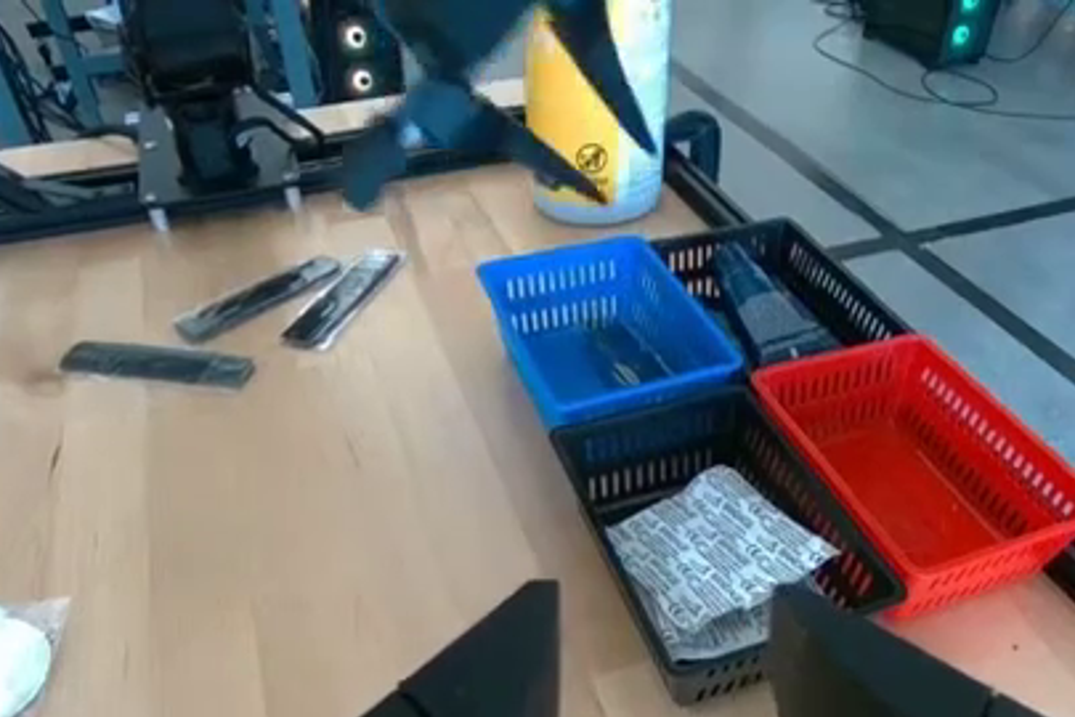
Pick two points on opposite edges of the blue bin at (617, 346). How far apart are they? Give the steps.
True span ≈ 11.7 cm
Opposite edges: (507, 349), (693, 302)
Apparent span = √((693 - 507)² + (349 - 302)²) = 192 px
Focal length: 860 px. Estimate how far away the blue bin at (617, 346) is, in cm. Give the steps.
Depth = focal length × true span / apparent span = 860 × 11.7 / 192 = 52.4 cm
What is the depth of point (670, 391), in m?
0.45
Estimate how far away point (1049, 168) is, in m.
2.62
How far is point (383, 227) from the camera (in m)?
0.69
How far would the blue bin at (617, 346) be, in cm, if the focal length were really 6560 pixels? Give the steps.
Depth = focal length × true span / apparent span = 6560 × 11.7 / 192 = 399.8 cm
